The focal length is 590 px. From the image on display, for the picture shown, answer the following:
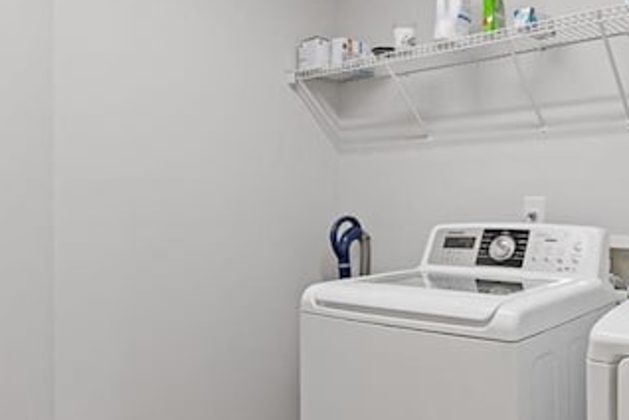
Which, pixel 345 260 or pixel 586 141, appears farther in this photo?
pixel 345 260

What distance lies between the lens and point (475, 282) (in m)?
1.79

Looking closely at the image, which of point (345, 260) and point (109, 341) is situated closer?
point (109, 341)

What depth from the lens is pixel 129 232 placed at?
218 cm

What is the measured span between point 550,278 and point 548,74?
804 millimetres

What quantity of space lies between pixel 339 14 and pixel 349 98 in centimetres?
43

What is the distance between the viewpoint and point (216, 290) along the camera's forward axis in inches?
95.0

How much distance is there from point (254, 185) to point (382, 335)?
1167mm

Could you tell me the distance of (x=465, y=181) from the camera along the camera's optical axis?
2.34 m

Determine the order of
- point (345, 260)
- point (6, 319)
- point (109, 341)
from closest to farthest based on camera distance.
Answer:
point (6, 319) → point (109, 341) → point (345, 260)

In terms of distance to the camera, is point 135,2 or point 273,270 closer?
point 135,2

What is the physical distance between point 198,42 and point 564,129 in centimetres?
141

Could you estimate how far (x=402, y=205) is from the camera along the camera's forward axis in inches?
102

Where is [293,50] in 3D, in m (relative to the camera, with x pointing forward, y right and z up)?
(2.69, -0.08, 0.71)

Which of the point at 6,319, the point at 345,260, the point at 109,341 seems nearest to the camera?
the point at 6,319

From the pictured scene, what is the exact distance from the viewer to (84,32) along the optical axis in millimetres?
2053

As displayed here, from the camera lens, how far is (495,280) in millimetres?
1804

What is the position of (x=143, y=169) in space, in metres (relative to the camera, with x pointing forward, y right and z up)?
(2.20, -0.58, 0.15)

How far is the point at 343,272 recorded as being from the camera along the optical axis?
257 centimetres

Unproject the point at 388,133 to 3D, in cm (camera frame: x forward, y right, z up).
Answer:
(264, 34, 34)

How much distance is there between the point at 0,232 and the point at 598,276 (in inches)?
66.3

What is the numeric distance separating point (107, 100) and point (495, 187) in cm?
141

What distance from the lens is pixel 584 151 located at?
6.45 feet
